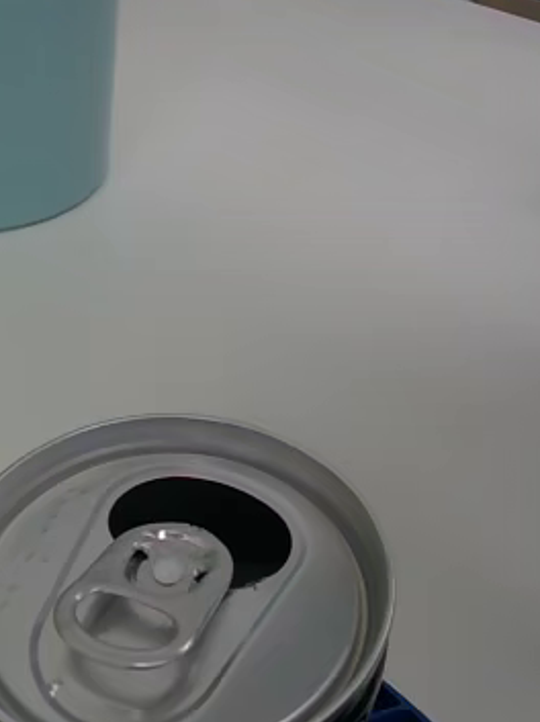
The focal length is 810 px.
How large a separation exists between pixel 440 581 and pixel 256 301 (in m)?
0.143

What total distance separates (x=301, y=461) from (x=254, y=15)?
1.875 ft

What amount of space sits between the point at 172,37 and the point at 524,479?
0.415m

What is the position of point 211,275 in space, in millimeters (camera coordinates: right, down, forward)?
(-25, -35, 339)

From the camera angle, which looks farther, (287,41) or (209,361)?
(287,41)

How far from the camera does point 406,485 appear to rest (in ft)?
0.843

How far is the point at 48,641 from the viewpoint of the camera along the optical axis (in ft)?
0.312

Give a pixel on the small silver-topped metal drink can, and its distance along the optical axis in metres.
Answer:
(170, 653), 0.092 metres

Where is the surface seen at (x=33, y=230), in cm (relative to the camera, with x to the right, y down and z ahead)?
(-10.1, -5.6, 34.4)

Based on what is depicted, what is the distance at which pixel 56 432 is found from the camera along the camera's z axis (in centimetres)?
25.1

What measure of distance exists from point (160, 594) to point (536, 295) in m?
0.304

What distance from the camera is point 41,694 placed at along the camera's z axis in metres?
0.089

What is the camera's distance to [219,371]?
0.289 m

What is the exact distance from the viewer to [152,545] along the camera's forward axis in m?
0.107

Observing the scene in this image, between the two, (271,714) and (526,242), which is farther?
(526,242)

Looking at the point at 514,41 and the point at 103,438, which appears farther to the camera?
the point at 514,41

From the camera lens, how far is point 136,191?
1.262 feet

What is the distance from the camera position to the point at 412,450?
27.1 centimetres
